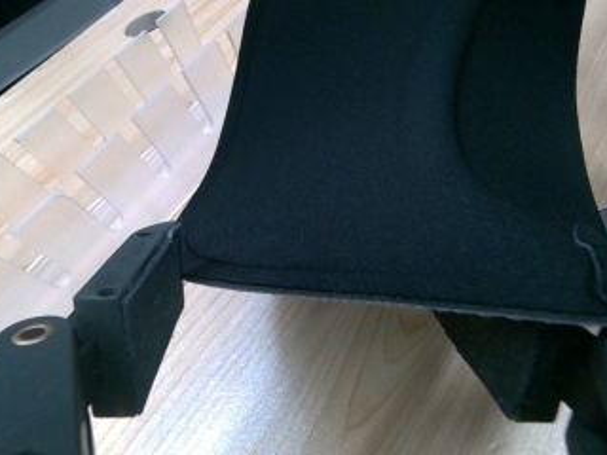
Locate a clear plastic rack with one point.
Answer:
[55,179]

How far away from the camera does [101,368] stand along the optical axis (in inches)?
3.08

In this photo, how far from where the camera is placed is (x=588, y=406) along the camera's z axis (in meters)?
0.080

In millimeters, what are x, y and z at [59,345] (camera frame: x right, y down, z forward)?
(-43, 21, 69)

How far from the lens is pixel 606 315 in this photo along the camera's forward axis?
0.256 ft

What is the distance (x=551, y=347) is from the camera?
8.6 centimetres

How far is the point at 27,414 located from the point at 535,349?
0.300 feet

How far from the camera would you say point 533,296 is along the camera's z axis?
0.270ft

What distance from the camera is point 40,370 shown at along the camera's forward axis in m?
0.063

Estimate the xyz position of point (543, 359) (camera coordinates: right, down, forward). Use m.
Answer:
(0.048, 0.026, 0.086)

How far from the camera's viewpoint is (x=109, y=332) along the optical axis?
0.254ft

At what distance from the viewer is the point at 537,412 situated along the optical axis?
0.301 feet
